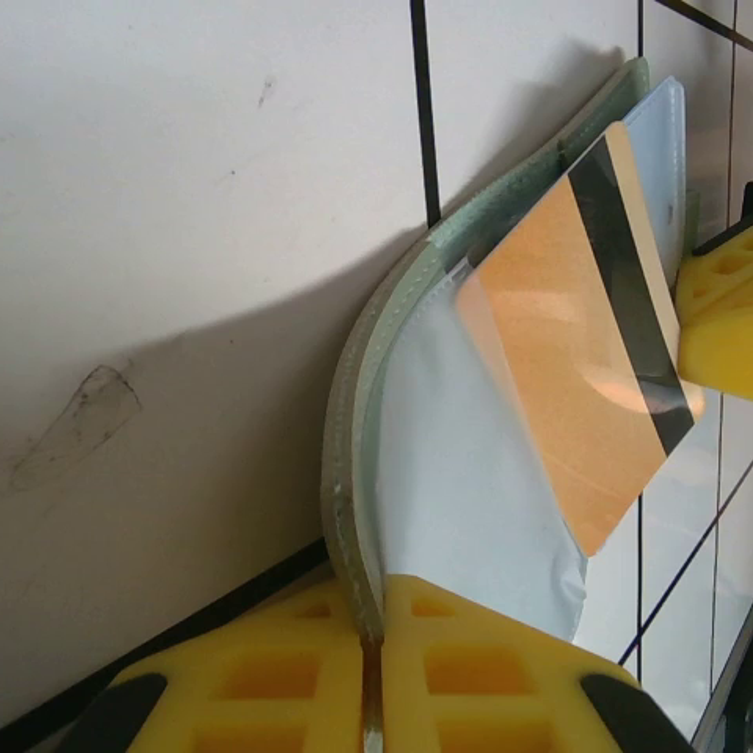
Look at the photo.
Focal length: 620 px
- the thin orange-yellow plastic card seen at (571, 369) side relative to gripper (left/right): Right.
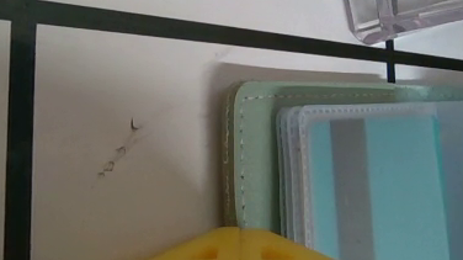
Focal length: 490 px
- the teal card seen at (395, 196) side relative to gripper (left/right): Right.
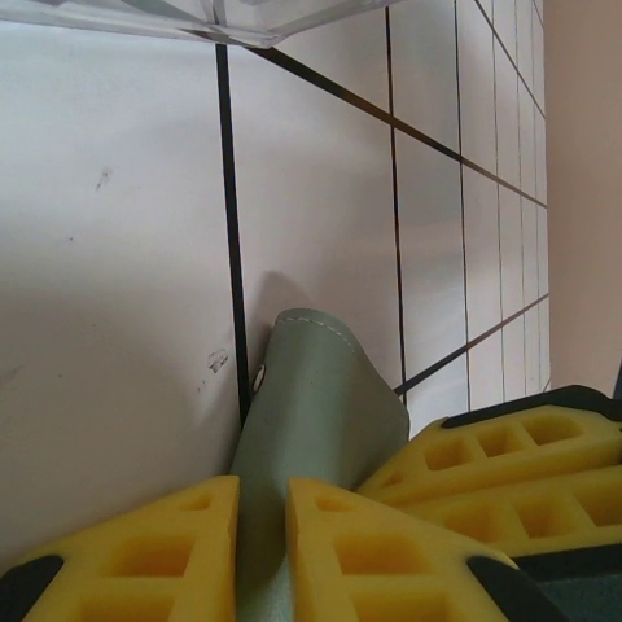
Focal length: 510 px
- the green leather seen at (318, 389) side relative to gripper (left/right): Right.
